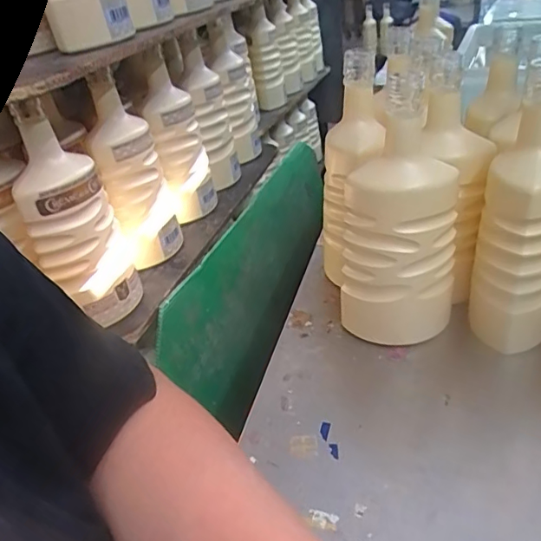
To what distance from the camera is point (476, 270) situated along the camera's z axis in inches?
19.94

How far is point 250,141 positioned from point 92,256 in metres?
0.444

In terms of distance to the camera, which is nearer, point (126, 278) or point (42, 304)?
point (42, 304)

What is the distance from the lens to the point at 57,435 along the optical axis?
25.1 cm

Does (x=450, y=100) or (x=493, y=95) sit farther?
(x=493, y=95)

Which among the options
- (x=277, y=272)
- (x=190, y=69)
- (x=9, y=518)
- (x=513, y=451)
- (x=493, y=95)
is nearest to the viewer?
(x=9, y=518)

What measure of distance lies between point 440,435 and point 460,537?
0.299ft

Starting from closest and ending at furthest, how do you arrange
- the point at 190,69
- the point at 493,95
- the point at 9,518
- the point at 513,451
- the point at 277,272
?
the point at 9,518, the point at 513,451, the point at 493,95, the point at 190,69, the point at 277,272

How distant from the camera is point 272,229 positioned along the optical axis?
85.2 centimetres

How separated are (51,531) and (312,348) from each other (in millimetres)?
338

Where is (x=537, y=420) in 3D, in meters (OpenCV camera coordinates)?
(0.228, 0.128, 0.446)

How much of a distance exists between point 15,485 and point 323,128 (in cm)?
131.9

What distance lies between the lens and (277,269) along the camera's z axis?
85.9cm

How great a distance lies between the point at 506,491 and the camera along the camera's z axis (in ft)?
1.283

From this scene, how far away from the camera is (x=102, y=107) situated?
0.585m

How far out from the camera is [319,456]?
427mm

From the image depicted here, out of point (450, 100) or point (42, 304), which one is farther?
point (450, 100)

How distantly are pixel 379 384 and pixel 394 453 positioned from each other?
0.251 ft

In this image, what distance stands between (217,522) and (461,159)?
39.8 centimetres

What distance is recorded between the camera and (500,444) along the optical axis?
1.409 ft

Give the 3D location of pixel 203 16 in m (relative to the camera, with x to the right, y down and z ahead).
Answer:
(-0.083, -0.313, 0.645)

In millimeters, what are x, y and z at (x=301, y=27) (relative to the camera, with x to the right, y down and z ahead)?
(62, -490, 1054)

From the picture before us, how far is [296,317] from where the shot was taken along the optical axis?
22.93 inches
